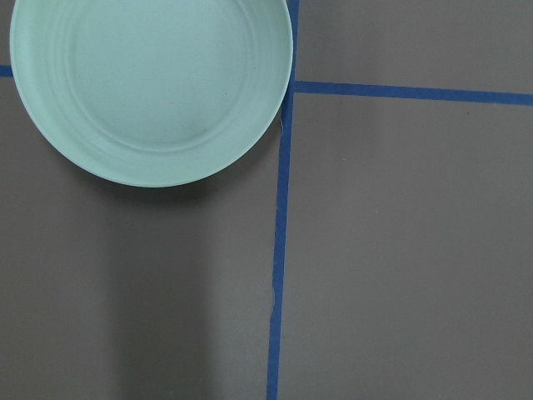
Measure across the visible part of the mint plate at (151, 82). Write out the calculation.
Actual span ≈ 21.6 cm
Edges: (19, 93), (284, 93)
Apparent span = 284 - 19 = 265 px
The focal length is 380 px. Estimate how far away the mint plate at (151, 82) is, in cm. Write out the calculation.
Distance from the camera = focal length * actual span / apparent span = 380 * 21.6 / 265 = 31.0 cm
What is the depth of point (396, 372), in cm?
36.3
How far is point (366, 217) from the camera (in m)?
0.355
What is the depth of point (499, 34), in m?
0.352
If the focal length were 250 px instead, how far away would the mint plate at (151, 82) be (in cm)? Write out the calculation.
Distance from the camera = focal length * actual span / apparent span = 250 * 21.6 / 265 = 20.4 cm
